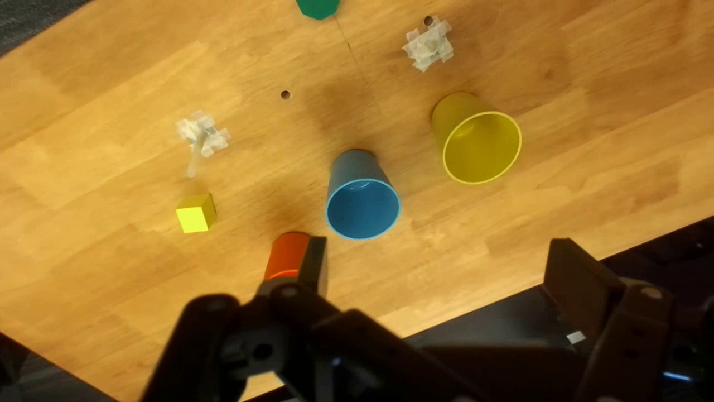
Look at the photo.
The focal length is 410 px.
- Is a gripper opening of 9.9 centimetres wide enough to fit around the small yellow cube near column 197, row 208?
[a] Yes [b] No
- [a]
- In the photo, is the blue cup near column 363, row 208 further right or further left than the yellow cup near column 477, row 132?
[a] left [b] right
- [a]
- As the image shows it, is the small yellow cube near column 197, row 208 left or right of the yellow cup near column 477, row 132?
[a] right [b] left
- [b]
